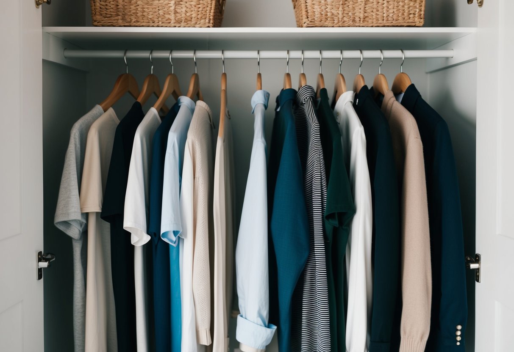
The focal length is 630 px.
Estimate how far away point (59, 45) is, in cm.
158.2
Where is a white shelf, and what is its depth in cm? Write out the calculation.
Location: (255, 39)
Edge pixels: (43, 29), (471, 33)
Apparent size = sqrt((471 - 43)**2 + (33 - 29)**2) = 428 px
Physical size ~ 108.5 cm
Distance = focal length * physical size / apparent size = 630 * 108.5 / 428 = 159.7 cm
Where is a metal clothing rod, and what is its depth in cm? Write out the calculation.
Location: (254, 55)
Edge pixels: (66, 55), (451, 55)
Apparent size = 451 - 66 = 385 px
Physical size ~ 97.7 cm
Distance = focal length * physical size / apparent size = 630 * 97.7 / 385 = 159.9 cm
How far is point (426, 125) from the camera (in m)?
1.496
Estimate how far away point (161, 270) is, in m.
1.453
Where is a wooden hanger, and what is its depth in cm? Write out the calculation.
Location: (223, 100)
Edge pixels: (222, 50), (222, 137)
Apparent size = 137 - 50 = 87 px
Physical size ~ 21.4 cm
Distance = focal length * physical size / apparent size = 630 * 21.4 / 87 = 155.0 cm
